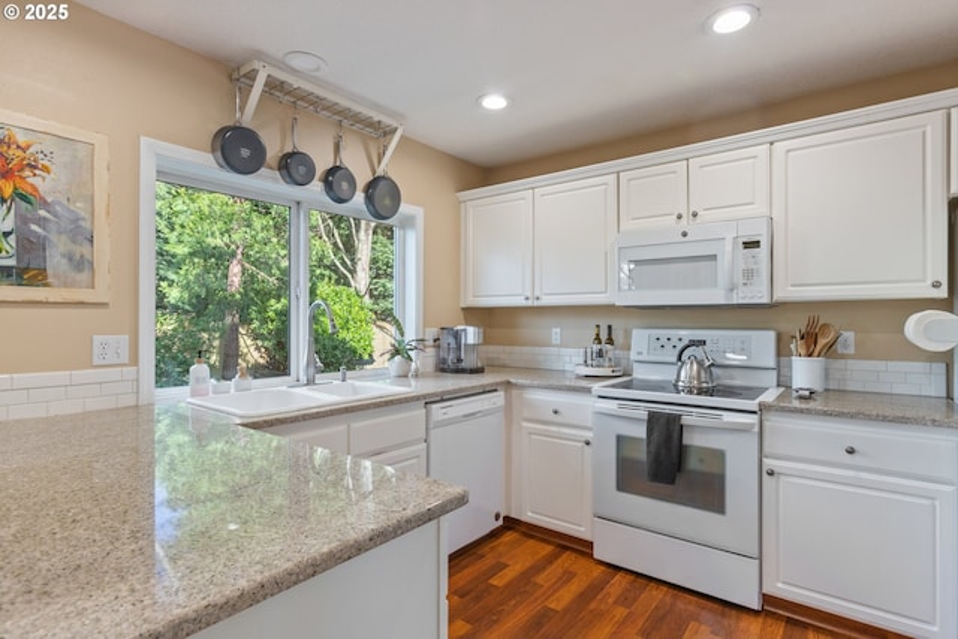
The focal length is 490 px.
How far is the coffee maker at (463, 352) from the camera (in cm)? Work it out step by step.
Edge pixels: (460, 325), (460, 372)
True size ≈ 29.5 cm
Apparent size = 372 − 325 = 47 px
Distance = focal length × true size / apparent size = 490 × 29.5 / 47 = 307.6 cm
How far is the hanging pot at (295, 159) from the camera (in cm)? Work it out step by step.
Edge pixels: (292, 120), (315, 178)
True size ≈ 30.1 cm
Apparent size = √((315 − 292)² + (178 − 120)²) = 62 px
Distance = focal length × true size / apparent size = 490 × 30.1 / 62 = 237.9 cm
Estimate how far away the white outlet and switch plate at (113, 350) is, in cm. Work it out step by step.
Edge pixels: (92, 350), (129, 350)
True size ≈ 13.7 cm
Apparent size = 129 − 92 = 37 px
Distance = focal length × true size / apparent size = 490 × 13.7 / 37 = 181.4 cm
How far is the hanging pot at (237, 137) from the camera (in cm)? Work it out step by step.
Edge pixels: (235, 92), (266, 160)
True size ≈ 32.2 cm
Apparent size = √((266 − 235)² + (160 − 92)²) = 75 px
Distance = focal length × true size / apparent size = 490 × 32.2 / 75 = 210.4 cm
